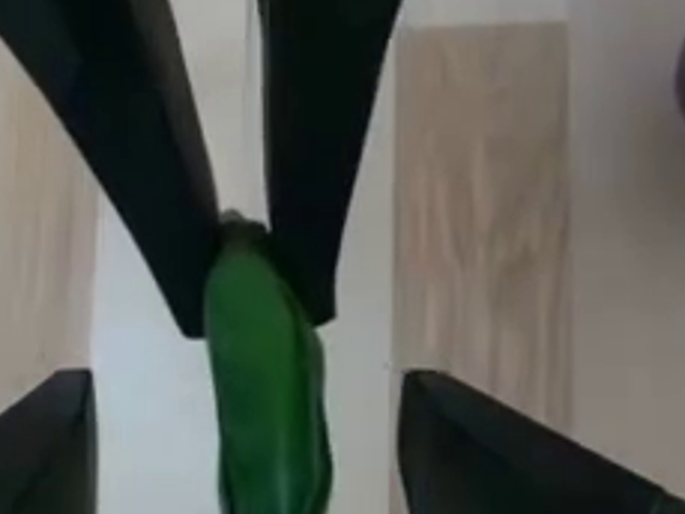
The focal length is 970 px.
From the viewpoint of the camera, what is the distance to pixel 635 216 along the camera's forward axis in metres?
0.271

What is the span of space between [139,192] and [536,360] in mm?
181

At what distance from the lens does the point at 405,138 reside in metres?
0.279

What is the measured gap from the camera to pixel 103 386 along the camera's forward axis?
27.6 centimetres

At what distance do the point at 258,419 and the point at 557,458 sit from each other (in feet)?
0.104

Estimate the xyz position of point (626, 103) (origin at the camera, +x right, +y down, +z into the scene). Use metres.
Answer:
(0.073, -0.041, 0.275)

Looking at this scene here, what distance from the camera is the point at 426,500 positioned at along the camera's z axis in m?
0.101

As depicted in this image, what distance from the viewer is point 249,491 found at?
0.100 meters

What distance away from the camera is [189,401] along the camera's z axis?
27.3 centimetres

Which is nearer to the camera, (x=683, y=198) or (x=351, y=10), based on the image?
(x=351, y=10)

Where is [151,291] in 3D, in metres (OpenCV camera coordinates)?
(-0.056, 0.010, 0.279)

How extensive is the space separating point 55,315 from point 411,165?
0.368 feet

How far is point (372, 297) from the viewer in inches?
10.76

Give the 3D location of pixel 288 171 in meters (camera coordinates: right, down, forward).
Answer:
(-0.006, -0.009, 0.105)

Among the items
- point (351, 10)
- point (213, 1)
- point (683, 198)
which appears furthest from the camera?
point (213, 1)

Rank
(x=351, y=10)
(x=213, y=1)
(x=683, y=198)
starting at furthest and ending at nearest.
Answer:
1. (x=213, y=1)
2. (x=683, y=198)
3. (x=351, y=10)

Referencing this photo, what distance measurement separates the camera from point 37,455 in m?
0.080

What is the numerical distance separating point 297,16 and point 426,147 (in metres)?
0.187

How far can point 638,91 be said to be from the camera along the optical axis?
27.6cm

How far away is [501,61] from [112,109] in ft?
0.650

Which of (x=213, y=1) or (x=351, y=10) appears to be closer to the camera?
(x=351, y=10)
